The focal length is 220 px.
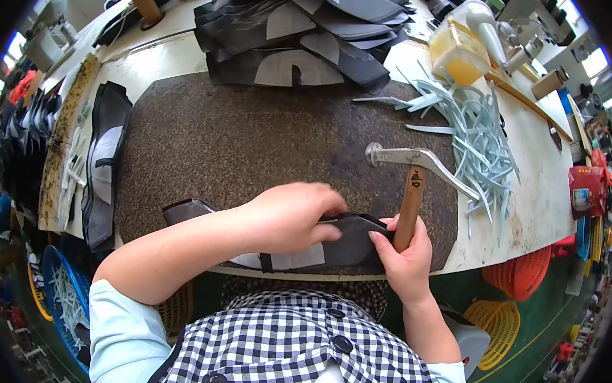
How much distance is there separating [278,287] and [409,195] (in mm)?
242

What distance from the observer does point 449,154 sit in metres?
0.333

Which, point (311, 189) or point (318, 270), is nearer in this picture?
point (311, 189)

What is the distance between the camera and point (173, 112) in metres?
0.324

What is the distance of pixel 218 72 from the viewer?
324 mm

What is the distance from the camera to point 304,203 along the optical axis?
211 mm

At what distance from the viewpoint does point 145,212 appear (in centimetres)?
29.6

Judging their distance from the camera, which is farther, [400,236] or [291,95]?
[291,95]

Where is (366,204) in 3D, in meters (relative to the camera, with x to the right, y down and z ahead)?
(0.089, 0.019, 0.313)

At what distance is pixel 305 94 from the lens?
335mm

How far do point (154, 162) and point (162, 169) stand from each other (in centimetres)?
2.6

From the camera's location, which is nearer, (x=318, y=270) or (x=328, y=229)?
(x=328, y=229)

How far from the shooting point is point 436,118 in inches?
13.52

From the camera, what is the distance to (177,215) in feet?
0.891

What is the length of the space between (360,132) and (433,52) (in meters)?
0.324

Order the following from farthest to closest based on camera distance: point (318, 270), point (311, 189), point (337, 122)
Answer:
point (337, 122)
point (318, 270)
point (311, 189)

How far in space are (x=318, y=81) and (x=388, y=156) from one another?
0.173m

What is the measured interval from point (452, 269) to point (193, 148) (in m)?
0.514

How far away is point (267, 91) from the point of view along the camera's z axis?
0.333 m

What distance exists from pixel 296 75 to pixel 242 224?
23.7 cm

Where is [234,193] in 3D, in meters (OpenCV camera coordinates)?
(-0.106, 0.002, 0.307)

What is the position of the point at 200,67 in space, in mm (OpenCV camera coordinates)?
(-221, -264, 361)

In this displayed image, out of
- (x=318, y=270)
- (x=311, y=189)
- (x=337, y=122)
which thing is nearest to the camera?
(x=311, y=189)
